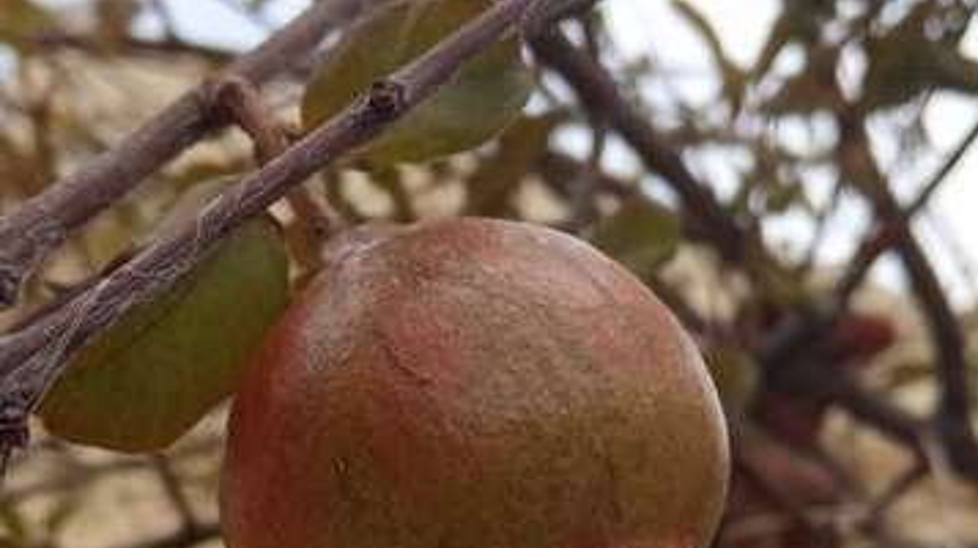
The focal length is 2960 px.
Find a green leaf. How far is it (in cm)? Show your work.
Pixel: (173, 349)
Edges: (72, 442), (283, 250)
Apparent size = sqrt((283 - 72)**2 + (442 - 250)**2) = 285 px
Actual size ~ 3.4 cm
Distance = focal length * actual size / apparent size = 2960 * 3.4 / 285 = 35.3 cm
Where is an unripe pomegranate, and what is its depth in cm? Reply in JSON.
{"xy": [497, 527], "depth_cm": 33.6}
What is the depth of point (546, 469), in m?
0.335
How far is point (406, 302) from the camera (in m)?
0.342
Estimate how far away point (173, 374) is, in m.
0.350
